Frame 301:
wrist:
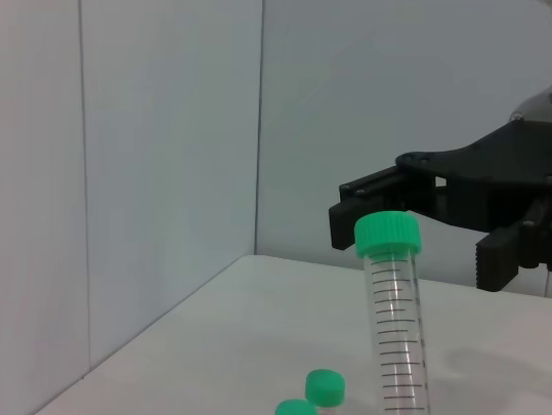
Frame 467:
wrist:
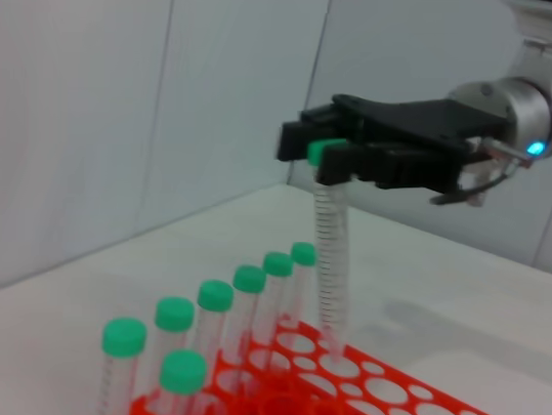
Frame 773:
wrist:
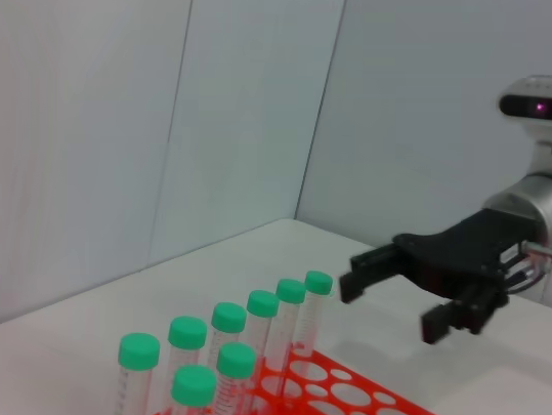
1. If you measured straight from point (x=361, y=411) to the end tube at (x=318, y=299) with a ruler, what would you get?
8.2cm
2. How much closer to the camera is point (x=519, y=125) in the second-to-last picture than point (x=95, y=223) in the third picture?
19.4cm
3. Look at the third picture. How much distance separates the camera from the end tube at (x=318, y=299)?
46.3cm
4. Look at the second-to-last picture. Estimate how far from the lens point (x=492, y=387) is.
57.0cm
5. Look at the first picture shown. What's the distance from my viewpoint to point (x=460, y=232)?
84.7cm
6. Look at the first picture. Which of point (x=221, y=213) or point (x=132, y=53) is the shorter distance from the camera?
point (x=132, y=53)
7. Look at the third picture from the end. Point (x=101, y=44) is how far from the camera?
51.8cm
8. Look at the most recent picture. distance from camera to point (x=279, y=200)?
99.2cm
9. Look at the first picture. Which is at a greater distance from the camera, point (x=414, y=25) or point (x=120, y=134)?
point (x=414, y=25)
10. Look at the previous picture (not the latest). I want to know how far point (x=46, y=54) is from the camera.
49.9cm
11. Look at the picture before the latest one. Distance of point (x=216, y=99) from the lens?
76.1cm
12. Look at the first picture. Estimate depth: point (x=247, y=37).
81.5cm
